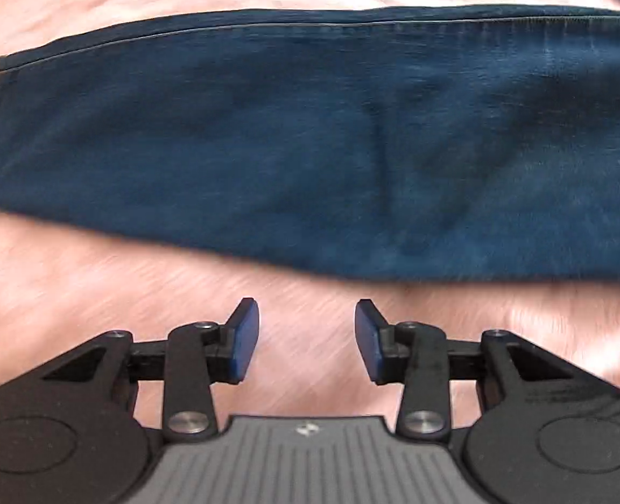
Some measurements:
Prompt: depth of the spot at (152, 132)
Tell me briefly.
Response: Roughly 21.3 cm from the viewpoint.

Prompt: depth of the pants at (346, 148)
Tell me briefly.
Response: Roughly 20.4 cm from the viewpoint.

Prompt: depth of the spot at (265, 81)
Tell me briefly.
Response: Roughly 21.5 cm from the viewpoint.

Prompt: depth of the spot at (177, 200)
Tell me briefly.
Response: Roughly 20.3 cm from the viewpoint.

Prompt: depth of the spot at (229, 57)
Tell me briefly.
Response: Roughly 21.8 cm from the viewpoint.

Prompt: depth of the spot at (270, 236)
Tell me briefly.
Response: Roughly 19.4 cm from the viewpoint.

